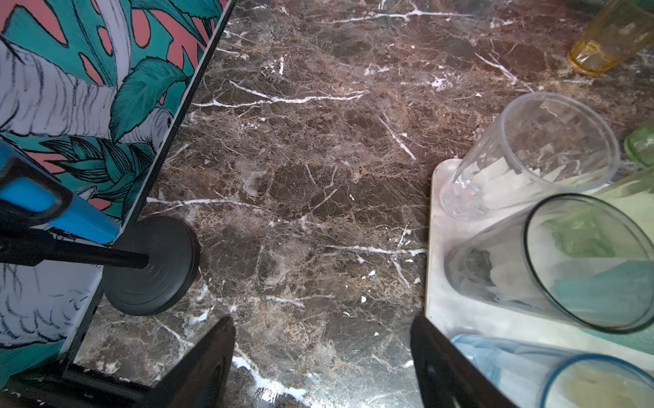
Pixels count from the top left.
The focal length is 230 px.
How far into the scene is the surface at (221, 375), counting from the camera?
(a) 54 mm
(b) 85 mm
b
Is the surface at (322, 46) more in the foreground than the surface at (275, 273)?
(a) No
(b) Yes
a
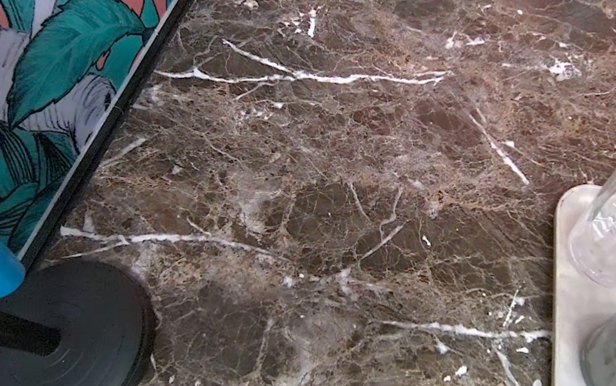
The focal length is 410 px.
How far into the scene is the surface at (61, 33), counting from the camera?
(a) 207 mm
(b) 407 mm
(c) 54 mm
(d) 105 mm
b
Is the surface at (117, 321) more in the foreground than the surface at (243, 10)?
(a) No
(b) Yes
b
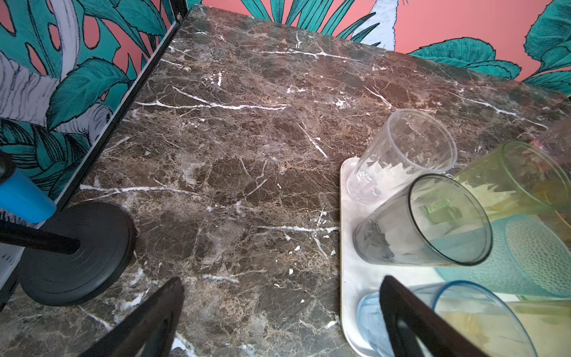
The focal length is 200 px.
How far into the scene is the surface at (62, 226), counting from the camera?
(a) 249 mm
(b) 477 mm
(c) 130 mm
a
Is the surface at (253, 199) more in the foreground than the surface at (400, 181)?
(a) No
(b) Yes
a
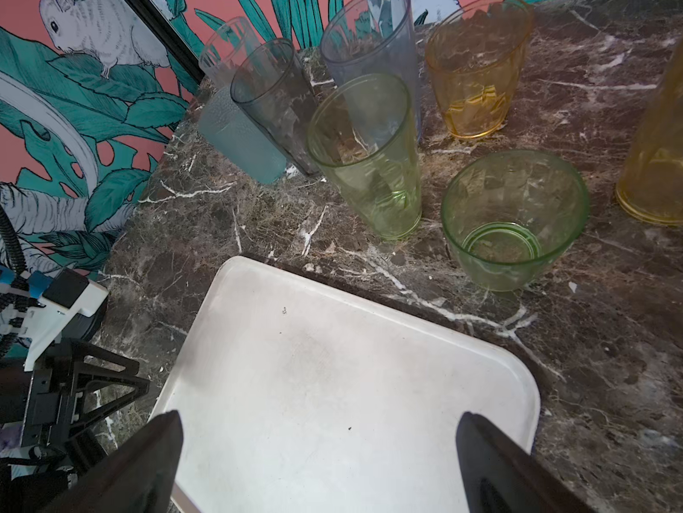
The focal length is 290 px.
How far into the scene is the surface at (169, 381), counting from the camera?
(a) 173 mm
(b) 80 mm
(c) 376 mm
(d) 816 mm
c
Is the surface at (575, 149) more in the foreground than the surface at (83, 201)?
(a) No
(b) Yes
b
